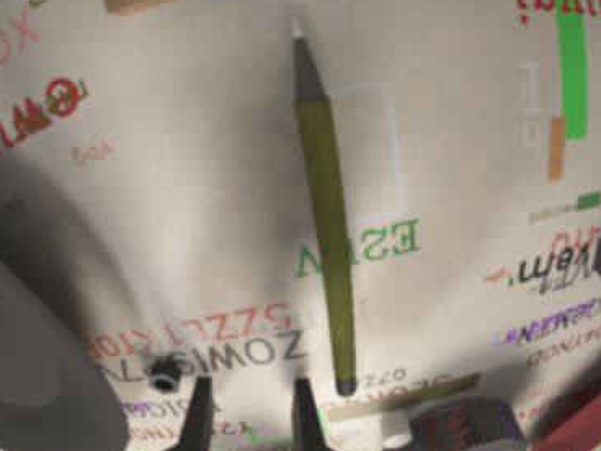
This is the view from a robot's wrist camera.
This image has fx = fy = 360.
the nut located at (169,373) depth estimate: 0.123 m
the cap located at (394,428) depth estimate: 0.146 m
the pen located at (327,209) depth estimate: 0.091 m
the point at (510,428) depth estimate: 0.138 m
the point at (505,255) depth estimate: 0.115 m
the point at (557,409) depth estimate: 0.185 m
further back: the point at (92,260) or the point at (583,420): the point at (583,420)
